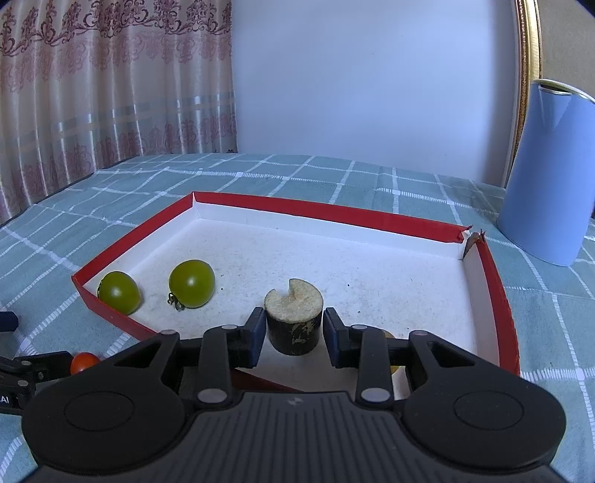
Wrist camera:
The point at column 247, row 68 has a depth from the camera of 43.1 inches.
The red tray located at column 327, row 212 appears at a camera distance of 10.9 inches.
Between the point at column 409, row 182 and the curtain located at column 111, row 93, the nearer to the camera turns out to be the point at column 409, row 182.
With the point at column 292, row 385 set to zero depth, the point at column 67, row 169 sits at 24.5 inches.
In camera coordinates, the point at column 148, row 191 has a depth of 17.1 inches.
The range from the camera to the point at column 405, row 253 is 10.1 inches.
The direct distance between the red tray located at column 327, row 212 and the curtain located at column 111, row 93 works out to 41.5 inches.
